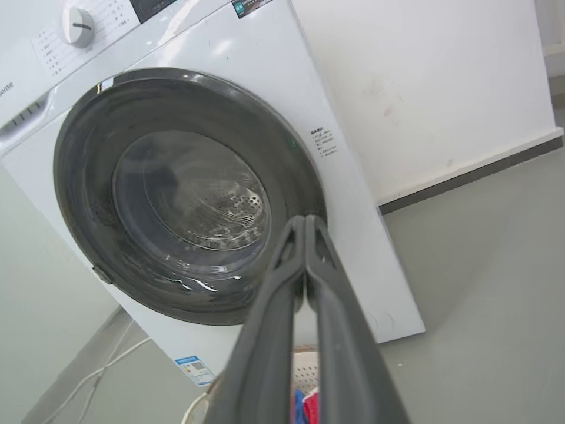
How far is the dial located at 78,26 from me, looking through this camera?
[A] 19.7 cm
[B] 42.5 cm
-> [B] 42.5 cm
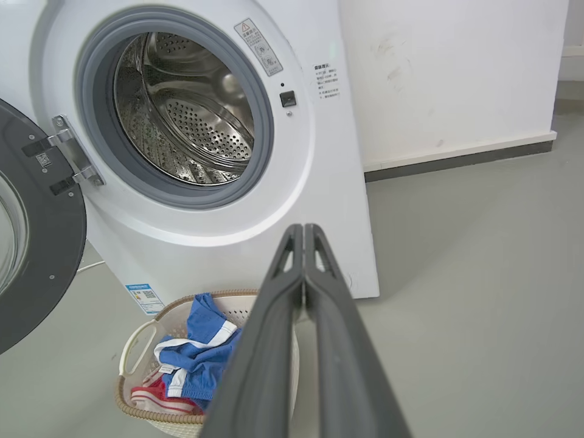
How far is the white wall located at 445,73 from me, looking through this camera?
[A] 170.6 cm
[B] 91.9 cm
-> [B] 91.9 cm
